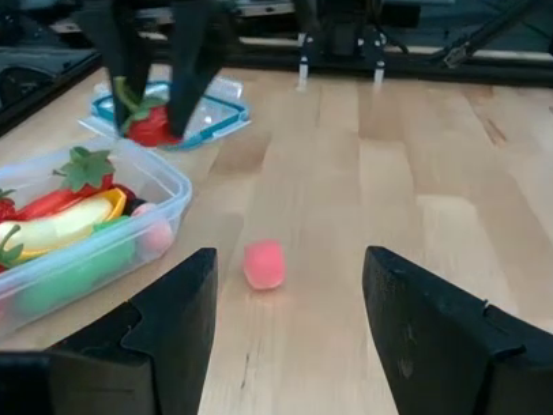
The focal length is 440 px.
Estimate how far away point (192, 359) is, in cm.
8.7
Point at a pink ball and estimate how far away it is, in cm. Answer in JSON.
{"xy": [263, 252], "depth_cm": 28.4}
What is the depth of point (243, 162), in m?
0.428
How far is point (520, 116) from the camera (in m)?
0.528
